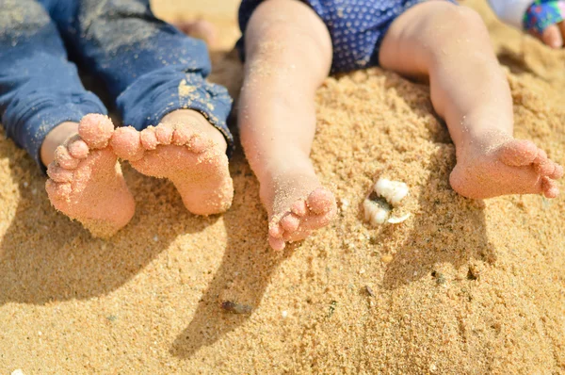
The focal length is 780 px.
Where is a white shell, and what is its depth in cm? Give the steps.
Position in the image: (391, 190)
Edge pixels: (375, 185), (406, 195)
Size in pixels = √((406 − 375)² + (195 − 185)²) = 33 px
Actual size ≈ 3.5 cm
Depth = focal length × actual size / size in pixels = 780 × 3.5 / 33 = 82.7 cm
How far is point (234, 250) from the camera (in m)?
0.85
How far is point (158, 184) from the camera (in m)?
0.90
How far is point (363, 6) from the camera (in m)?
0.98
